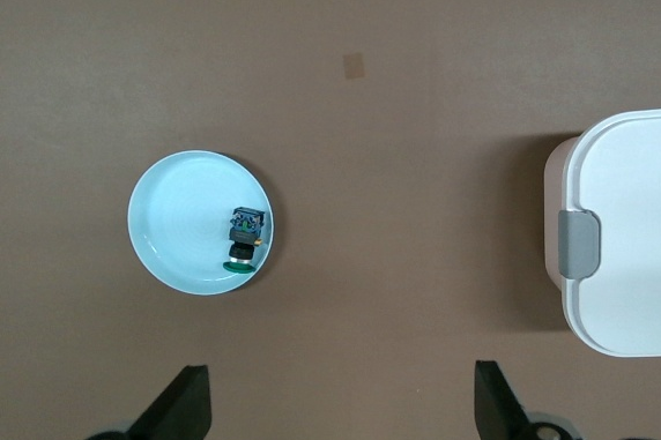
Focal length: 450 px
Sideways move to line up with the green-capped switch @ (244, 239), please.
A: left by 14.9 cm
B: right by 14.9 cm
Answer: A: left by 14.9 cm
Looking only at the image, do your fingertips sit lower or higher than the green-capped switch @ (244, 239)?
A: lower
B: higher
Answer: A: lower
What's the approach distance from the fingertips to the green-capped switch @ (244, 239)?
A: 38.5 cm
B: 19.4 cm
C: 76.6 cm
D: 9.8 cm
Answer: A: 38.5 cm
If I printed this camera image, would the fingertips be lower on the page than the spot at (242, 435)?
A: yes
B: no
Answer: B: no
